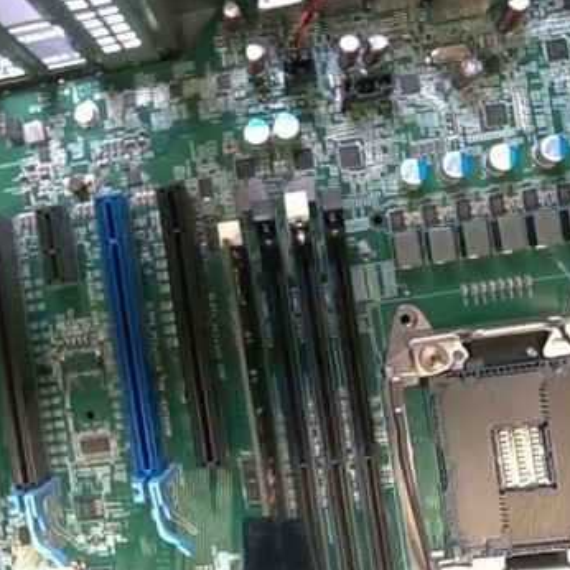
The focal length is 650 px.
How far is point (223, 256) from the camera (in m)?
0.21
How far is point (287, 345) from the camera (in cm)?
20.7
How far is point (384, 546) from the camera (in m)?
0.20
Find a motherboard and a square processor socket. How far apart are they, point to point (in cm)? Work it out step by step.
Motherboard: at (135, 310), depth ≈ 20.7 cm
Square processor socket: at (521, 425), depth ≈ 20.1 cm
Gap in the image plane ≈ 12.6 cm
Depth gap = 20.7 - 20.1 = 0.6 cm
Straight-line distance = sqrt(gap in the image plane^2 + depth gap^2) = sqrt(12.6^2 + 0.6^2) = 12.6 cm
